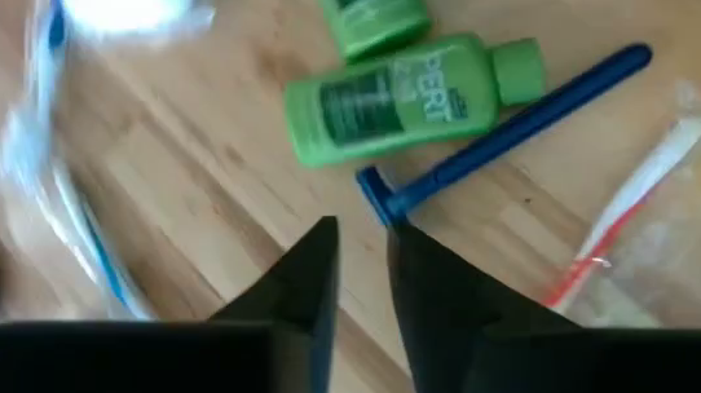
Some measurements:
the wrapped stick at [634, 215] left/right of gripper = right
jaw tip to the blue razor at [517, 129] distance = 90 mm
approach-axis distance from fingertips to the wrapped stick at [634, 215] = 45 mm
